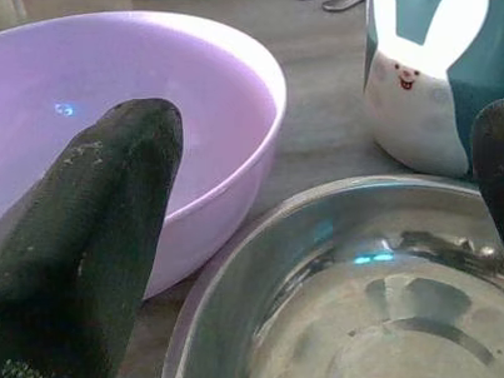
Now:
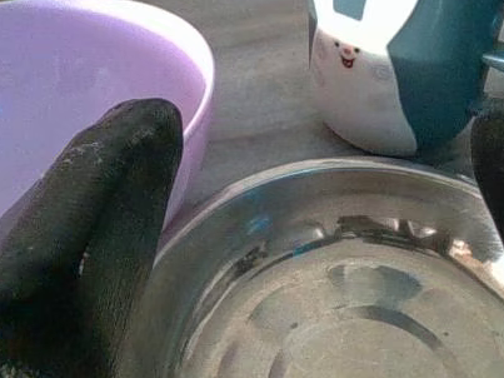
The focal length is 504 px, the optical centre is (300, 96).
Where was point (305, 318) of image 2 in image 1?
[362, 327]
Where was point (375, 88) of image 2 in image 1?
[432, 110]
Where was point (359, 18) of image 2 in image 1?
[421, 42]
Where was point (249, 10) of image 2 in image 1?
[298, 31]
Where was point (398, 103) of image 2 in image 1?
[453, 125]
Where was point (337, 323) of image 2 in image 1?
[393, 334]
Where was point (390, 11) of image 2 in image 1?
[452, 38]
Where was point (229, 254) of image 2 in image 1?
[292, 263]
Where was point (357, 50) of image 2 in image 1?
[416, 73]
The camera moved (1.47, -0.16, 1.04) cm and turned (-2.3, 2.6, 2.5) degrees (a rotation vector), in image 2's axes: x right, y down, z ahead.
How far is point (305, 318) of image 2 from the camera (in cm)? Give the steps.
Match in image 1: (362, 327)
Lens distortion: small
Without the rotation = (362, 327) rotated by (2.3, -2.6, -2.5) degrees = (347, 300)
Disparity in x = 347 - 305 = 42 px
Pixels from centre = 347 - 300 = 47 px
Depth = (focal length × move right - pixels from centre × move ahead) / disparity = (504 × 1.47 - 47 × 1.04) / 42 = (740.88 - 48.88) / 42 = 692 / 42 = 16.5 cm
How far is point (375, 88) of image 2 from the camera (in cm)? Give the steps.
Match in image 1: (432, 110)
Lens distortion: small
Without the rotation = (432, 110) rotated by (2.3, -2.6, -2.5) degrees = (408, 85)
Disparity in x = 408 - 375 = 33 px
Pixels from centre = 408 - 300 = 108 px
Depth = (focal length × move right - pixels from centre × move ahead) / disparity = (504 × 1.47 - 108 × 1.04) / 33 = (740.88 - 112.32) / 33 = 628.56 / 33 = 19.0 cm
